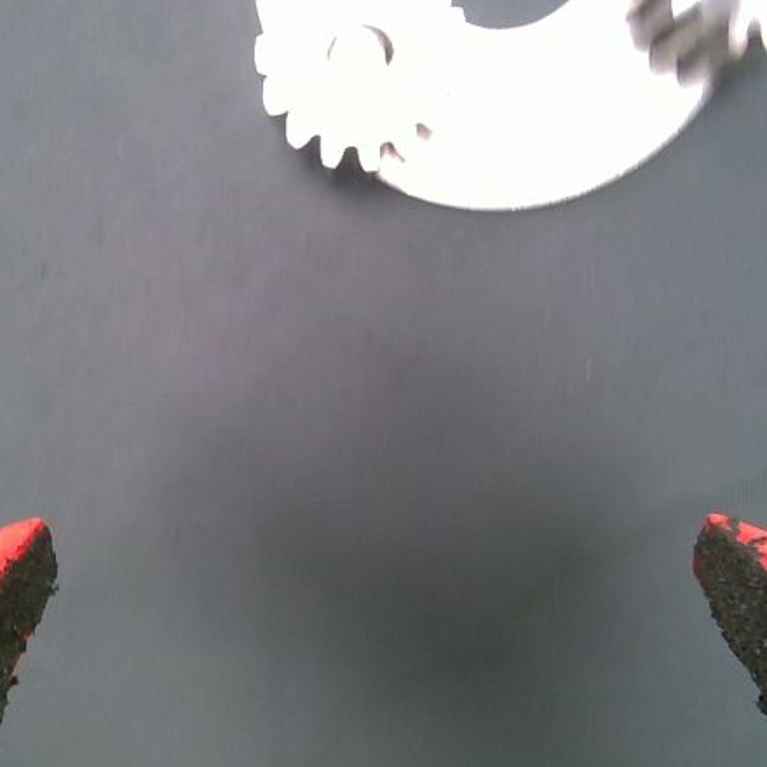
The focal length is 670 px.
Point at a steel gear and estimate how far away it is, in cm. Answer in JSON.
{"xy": [347, 65], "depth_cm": 18.1}
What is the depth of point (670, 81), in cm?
17.8
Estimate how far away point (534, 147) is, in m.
0.18
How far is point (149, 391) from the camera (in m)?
0.21
